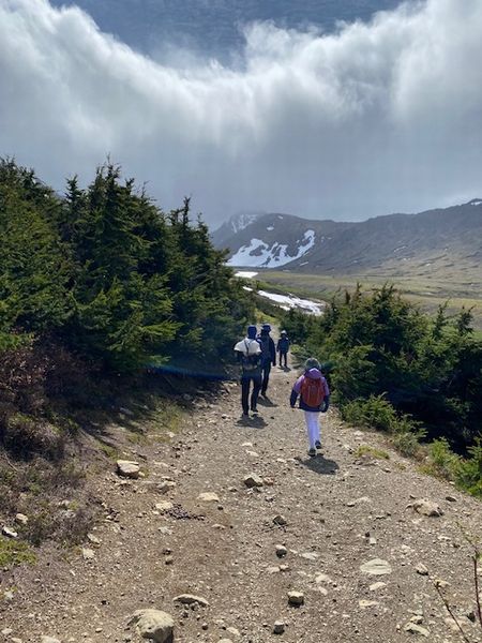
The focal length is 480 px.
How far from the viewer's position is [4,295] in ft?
30.4

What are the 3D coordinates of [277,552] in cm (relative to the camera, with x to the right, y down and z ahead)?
(50, 315, 657)

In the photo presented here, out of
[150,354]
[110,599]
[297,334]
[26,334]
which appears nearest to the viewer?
[110,599]

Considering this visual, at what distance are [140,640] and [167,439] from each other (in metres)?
6.82

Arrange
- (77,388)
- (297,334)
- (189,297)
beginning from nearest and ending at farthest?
(77,388), (189,297), (297,334)

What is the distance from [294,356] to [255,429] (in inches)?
754

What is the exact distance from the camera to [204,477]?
9.30 metres

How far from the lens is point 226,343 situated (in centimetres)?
2169

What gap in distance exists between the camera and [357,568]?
20.3 feet

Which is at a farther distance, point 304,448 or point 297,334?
point 297,334

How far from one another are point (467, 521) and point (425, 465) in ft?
11.7

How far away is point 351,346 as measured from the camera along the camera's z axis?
20.1m

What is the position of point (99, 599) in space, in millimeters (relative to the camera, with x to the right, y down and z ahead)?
(-1510, 2957, 5121)

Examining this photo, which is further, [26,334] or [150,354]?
[150,354]

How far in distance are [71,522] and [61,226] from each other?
459 inches

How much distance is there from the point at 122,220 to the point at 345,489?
31.4 feet

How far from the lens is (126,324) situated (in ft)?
39.4

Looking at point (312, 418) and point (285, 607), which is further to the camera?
point (312, 418)

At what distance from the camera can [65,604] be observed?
4.91 m

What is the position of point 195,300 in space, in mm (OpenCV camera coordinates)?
(-1711, -785, 18094)

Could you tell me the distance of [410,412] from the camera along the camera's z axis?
19.8 m

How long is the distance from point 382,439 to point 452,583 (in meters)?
7.66

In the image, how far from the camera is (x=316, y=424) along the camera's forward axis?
1138 cm
